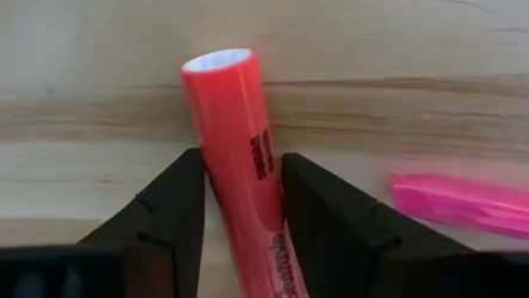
If the robot picked up the red marker at [234, 138] and carried it over to the pink marker at [499, 208], would it move up or down in the image? Down
The camera is staying still. Which way should the pink marker at [499, 208] move so it's centred from side to side in the photo? Left
relative to the red marker at [234, 138], is the pink marker at [499, 208] left or right in the picture? Right
